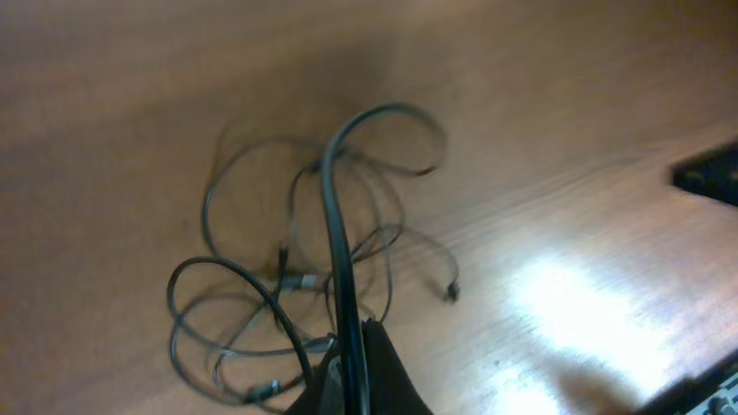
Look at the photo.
| 3D dist the point at [654, 48] to the point at [535, 65] | 21 centimeters. |
| the point at [449, 80] camera distance | 47 centimeters. |
| foreground pick, the point at [93, 233] vs the point at [667, 183] | The point at [93, 233]. |
